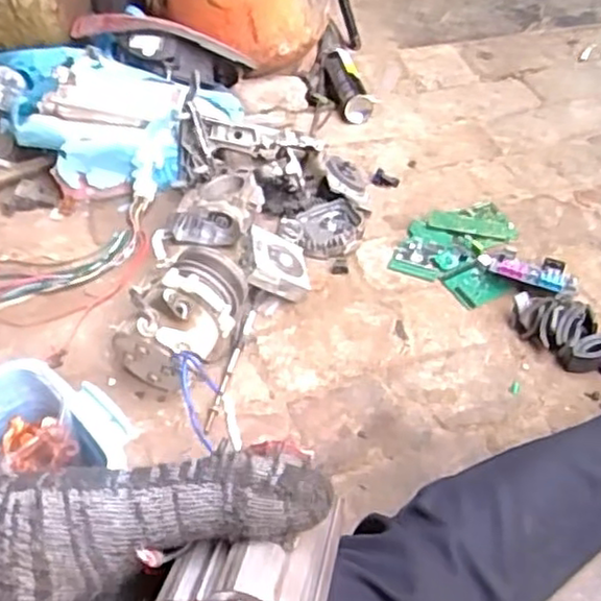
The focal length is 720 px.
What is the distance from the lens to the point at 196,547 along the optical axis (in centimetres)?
21.7

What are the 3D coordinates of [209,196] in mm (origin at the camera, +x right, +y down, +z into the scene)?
(-137, -156, 1089)

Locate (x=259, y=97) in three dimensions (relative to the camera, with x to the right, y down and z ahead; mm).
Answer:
(-75, -370, 1324)

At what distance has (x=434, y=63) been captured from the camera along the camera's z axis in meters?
1.39

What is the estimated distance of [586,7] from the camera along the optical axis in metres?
1.42

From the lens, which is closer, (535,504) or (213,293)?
(535,504)

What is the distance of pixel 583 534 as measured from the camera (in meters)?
0.63

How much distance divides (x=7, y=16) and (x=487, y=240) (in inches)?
32.37

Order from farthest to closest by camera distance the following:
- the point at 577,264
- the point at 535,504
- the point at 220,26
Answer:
the point at 220,26 → the point at 577,264 → the point at 535,504

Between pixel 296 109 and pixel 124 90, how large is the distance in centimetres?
31.9

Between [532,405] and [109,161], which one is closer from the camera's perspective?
[532,405]

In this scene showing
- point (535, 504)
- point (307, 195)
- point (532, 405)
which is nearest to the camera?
point (535, 504)

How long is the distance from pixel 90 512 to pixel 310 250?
84.0 centimetres

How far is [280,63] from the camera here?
4.347 ft

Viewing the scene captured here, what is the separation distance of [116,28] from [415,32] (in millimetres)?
600

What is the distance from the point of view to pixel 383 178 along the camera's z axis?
3.782ft

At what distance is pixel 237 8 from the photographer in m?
1.25

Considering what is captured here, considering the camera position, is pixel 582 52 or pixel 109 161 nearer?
pixel 109 161

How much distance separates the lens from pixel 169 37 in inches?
46.94

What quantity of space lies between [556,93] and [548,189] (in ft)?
0.92

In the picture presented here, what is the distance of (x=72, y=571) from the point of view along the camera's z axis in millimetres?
203

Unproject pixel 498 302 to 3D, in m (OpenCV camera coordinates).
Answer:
(0.264, 0.002, 0.951)

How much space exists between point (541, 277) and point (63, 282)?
677 millimetres
